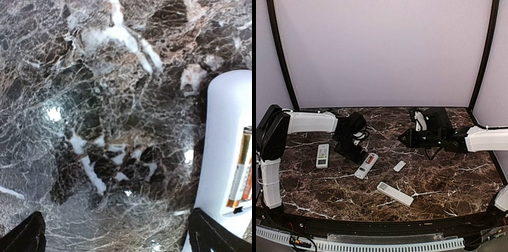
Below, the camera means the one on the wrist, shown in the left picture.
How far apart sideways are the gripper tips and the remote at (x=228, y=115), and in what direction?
0.05 m right
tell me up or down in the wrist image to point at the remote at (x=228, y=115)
up
